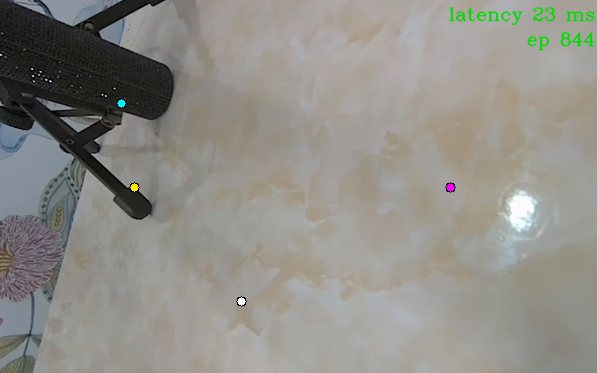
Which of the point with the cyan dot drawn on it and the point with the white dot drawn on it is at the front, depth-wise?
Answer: The point with the white dot drawn on it
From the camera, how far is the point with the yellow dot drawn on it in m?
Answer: 0.363 meters
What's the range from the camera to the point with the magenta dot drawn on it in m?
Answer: 0.139 meters
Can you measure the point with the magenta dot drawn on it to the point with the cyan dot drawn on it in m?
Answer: 0.249 meters
